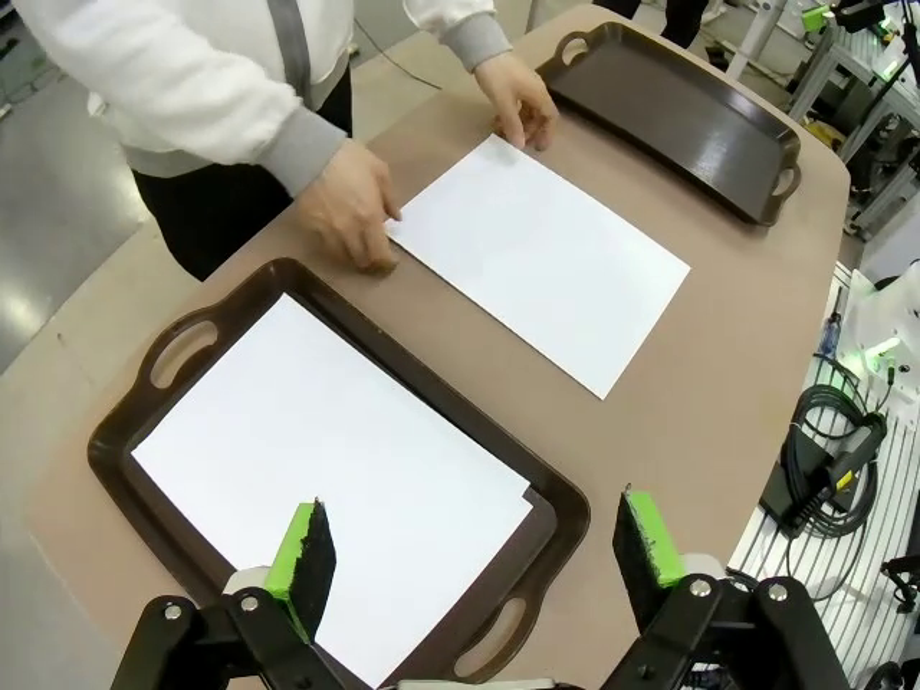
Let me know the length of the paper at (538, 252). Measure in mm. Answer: 291
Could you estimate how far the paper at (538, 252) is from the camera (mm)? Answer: 550
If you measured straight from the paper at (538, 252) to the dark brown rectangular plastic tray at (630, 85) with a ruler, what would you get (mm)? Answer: 382
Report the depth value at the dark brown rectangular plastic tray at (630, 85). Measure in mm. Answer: 701
